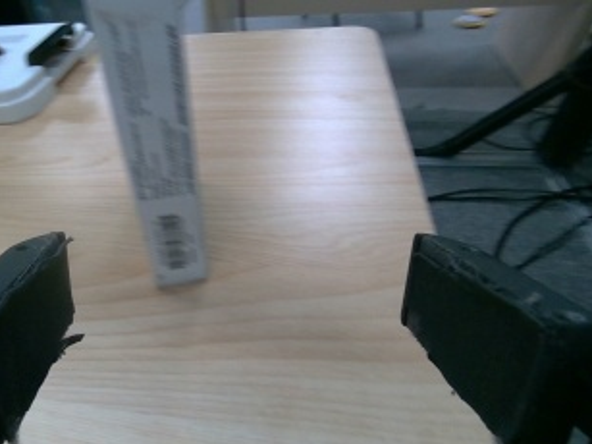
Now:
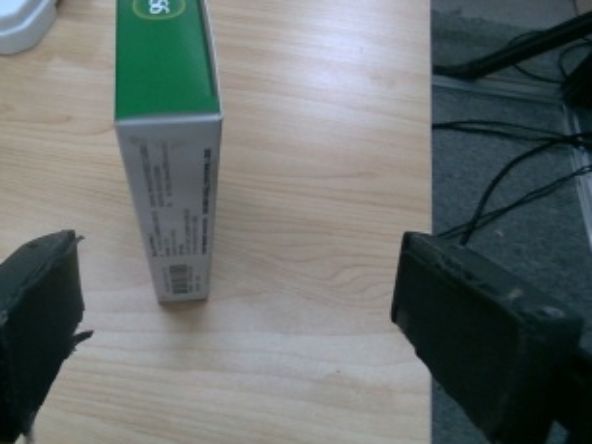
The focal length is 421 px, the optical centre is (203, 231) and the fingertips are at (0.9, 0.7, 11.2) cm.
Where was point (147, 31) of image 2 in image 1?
out of view
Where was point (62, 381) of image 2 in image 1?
[57, 372]
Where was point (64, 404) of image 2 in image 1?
[56, 394]
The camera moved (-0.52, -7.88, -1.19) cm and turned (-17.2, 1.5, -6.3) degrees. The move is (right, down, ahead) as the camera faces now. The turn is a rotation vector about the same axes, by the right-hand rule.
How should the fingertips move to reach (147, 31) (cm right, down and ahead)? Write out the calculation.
Same point in image 1: out of view, so can't triangulate
Depth: about 12.4 cm
Right of the camera = (x - centre x) * depth / focal length = (147 - 203) * 12.4 / 421 = -1.6 cm
Down from the camera = (y - centre y) * depth / focal length = (31 - 231) * 12.4 / 421 = -5.9 cm
Offset = (right, down, depth) - fingertips = (-1.6, -5.9, 12.4) - (0.9, 0.7, 11.2) = (-2.5, -6.6, 1.2) cm
If I closed now, would that point be between the fingertips? no
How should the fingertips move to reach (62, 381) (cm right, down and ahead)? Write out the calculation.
Same point in image 1: (57, 372)
Lens distortion: small
With the camera's turn undone = (57, 372) rotated by (17.2, -1.5, 6.3) degrees = (44, 225)
Parallax in y = 225 - 381 = -156 px
Pixels from centre = 225 - 231 = -6 px
Depth = (focal length * move down - pixels from centre * move ahead) / parallax = (421 * (-7.88) - (-6) * (-1.19)) / (-156) = (-3317.48 - 7.14) / (-156) = -3324.62 / (-156) = 21.3 cm
Right of the camera = (x - centre x) * depth / focal length = (62 - 203) * 21.3 / 421 = -7.1 cm
Down from the camera = (y - centre y) * depth / focal length = (381 - 231) * 21.3 / 421 = 7.6 cm
Offset = (right, down, depth) - fingertips = (-7.1, 7.6, 21.3) - (0.9, 0.7, 11.2) = (-8.0, 6.9, 10.1) cm
If I closed now, would that point be between the fingertips? no
